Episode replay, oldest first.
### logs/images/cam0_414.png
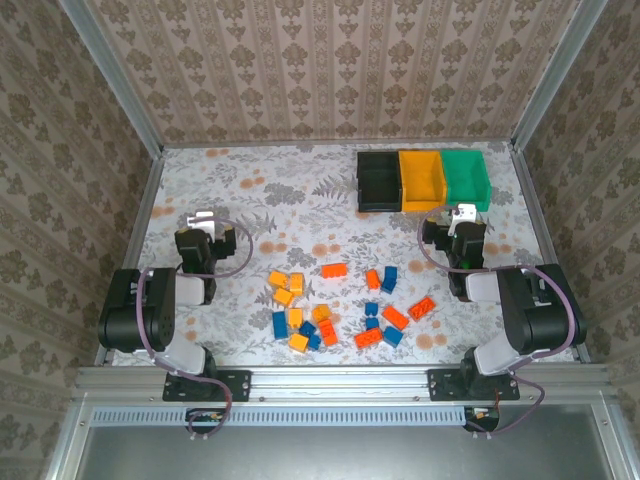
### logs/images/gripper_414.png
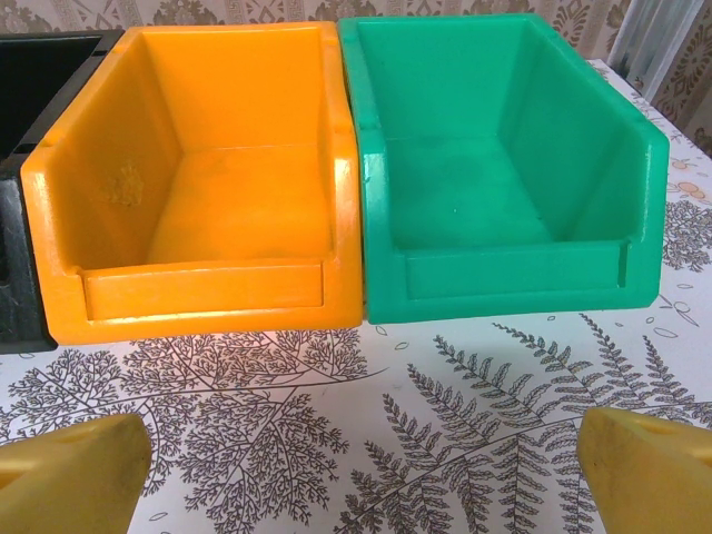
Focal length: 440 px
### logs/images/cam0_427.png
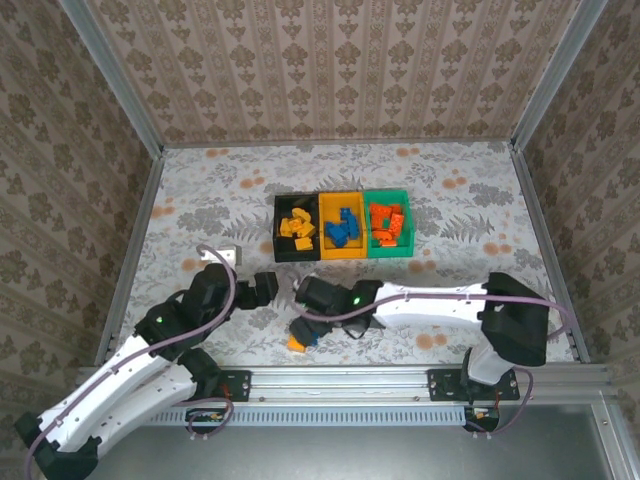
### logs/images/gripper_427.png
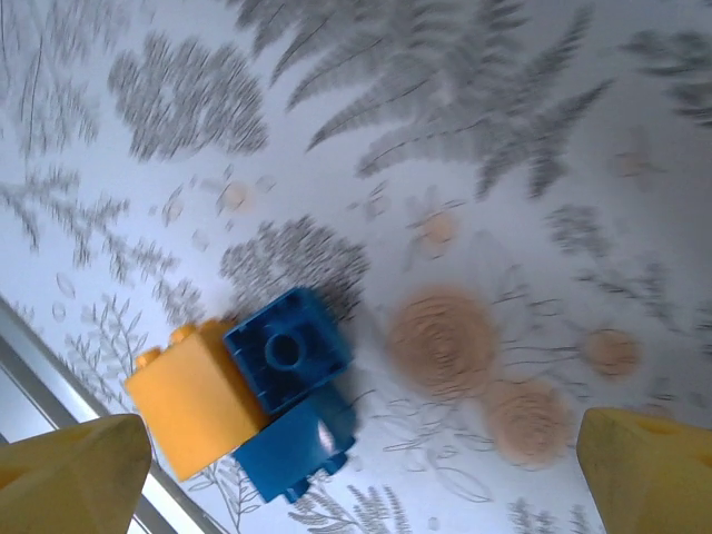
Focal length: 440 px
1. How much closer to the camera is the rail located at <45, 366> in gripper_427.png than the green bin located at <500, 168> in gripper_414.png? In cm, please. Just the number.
10.1
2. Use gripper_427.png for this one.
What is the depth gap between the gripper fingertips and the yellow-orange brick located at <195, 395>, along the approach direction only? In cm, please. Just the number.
4.1
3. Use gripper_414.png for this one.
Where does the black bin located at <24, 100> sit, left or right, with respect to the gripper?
left
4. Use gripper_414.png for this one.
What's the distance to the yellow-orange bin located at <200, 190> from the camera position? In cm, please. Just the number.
26.8
